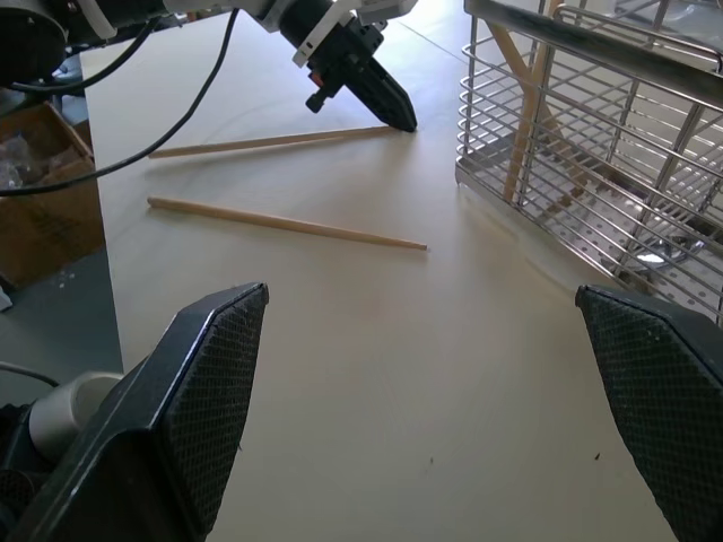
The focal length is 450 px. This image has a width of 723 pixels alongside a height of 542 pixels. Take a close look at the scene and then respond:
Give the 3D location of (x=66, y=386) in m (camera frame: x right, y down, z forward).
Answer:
(-0.254, 0.102, 0.386)

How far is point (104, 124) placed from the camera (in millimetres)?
465

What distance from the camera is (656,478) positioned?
0.073 metres

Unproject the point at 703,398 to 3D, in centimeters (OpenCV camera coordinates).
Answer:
(5.1, 1.9, 6.4)

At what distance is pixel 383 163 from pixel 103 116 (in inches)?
12.59

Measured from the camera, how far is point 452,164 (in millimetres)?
371

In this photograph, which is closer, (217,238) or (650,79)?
(650,79)

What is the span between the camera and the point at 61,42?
29.6cm

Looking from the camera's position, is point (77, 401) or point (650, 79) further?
point (77, 401)

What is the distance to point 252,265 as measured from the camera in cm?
31.5

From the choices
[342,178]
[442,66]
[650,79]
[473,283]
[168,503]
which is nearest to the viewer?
[168,503]

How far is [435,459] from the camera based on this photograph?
21.4 centimetres

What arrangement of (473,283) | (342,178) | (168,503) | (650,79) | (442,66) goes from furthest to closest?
(442,66), (342,178), (473,283), (650,79), (168,503)

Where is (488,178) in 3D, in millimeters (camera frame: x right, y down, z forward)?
(102, -70, 341)

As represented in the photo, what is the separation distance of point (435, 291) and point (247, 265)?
132 millimetres

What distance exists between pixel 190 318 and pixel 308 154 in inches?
13.46

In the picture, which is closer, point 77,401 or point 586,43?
point 586,43

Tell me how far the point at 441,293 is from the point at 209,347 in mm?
226

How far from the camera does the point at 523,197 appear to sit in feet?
0.986

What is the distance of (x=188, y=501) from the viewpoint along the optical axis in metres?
0.062

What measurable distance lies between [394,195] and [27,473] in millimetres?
338

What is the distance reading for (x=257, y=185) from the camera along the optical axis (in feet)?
1.233
